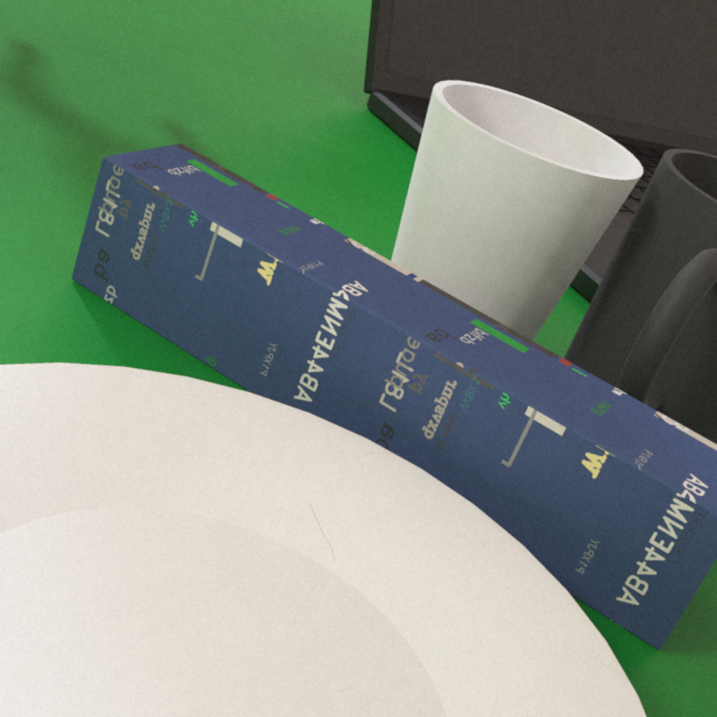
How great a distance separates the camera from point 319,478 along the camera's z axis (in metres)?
0.30

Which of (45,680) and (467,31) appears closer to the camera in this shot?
(45,680)

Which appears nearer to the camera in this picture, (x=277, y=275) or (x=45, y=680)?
(x=45, y=680)

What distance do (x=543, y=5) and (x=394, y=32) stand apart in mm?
111

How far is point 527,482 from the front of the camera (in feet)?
1.02

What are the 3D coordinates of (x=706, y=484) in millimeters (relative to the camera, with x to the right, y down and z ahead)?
(88, 32, 299)

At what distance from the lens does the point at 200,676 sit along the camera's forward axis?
0.778 ft

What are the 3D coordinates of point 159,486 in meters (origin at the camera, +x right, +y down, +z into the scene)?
(-0.047, 0.030, 0.282)

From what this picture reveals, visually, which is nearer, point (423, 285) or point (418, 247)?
point (423, 285)

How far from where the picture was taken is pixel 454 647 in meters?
0.27

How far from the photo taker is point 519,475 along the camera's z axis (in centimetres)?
31.1

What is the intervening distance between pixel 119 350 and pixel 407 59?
1.201ft

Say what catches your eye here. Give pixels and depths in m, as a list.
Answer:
- cup [507, 201]: 0.361 m
- mug [638, 286]: 0.388 m

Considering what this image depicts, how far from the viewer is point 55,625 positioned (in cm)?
23.6

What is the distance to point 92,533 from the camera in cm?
26.3

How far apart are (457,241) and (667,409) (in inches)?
3.49

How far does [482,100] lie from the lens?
410 mm

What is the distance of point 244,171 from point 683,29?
0.40m
